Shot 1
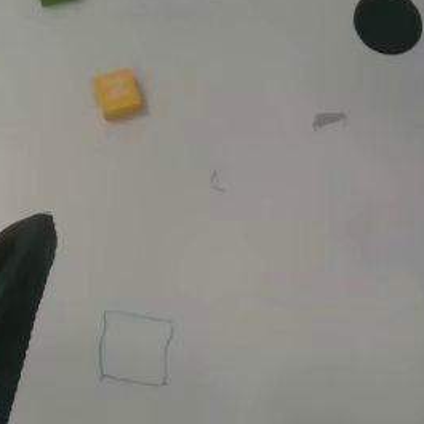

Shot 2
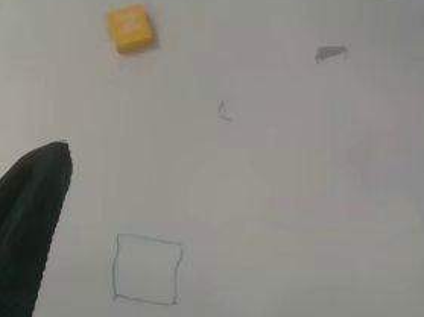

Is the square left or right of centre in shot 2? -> left
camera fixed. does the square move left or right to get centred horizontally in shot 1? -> right
